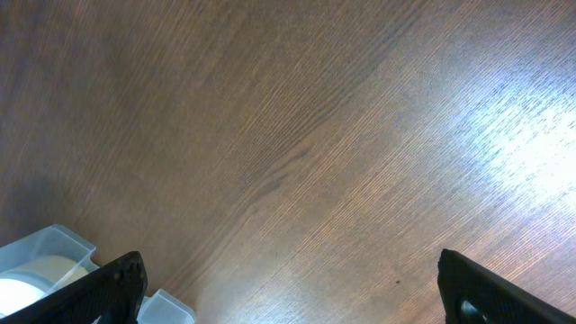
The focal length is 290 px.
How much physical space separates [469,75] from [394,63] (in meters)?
0.071

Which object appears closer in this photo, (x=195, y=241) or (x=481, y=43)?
(x=481, y=43)

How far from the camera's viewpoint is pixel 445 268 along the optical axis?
0.088m

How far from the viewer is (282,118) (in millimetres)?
313

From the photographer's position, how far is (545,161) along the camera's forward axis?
292 millimetres

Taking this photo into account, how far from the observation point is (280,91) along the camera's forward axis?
0.999ft

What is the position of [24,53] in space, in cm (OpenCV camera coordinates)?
(-29.5, -12.1, 32.7)

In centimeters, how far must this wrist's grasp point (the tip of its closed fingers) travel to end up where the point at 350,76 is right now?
23.9

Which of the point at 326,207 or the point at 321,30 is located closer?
the point at 321,30

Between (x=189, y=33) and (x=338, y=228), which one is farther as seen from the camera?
(x=338, y=228)

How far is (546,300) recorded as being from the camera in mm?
336

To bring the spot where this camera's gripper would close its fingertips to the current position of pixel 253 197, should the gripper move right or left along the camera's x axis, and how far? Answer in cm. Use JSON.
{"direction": "left", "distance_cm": 3.8}

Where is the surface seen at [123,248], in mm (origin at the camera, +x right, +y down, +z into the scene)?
(-219, 119, 392)

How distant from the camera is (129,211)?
0.373 meters

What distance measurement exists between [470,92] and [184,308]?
0.438m

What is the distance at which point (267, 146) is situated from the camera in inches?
12.76

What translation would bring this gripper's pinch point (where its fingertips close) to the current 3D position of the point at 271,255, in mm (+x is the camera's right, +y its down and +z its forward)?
(-17, 83, 271)

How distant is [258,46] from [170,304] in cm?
35.7

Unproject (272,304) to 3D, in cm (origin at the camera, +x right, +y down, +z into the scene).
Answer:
(-1.8, 19.3, 38.9)

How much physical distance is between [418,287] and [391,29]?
0.973 ft

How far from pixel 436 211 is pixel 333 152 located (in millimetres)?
133

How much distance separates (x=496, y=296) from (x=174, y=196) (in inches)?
13.60

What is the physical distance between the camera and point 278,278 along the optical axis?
0.375 metres

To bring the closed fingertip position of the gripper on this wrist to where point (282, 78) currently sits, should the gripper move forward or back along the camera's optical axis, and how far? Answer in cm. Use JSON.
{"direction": "forward", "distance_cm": 20.6}

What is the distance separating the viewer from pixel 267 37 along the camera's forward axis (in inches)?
11.42
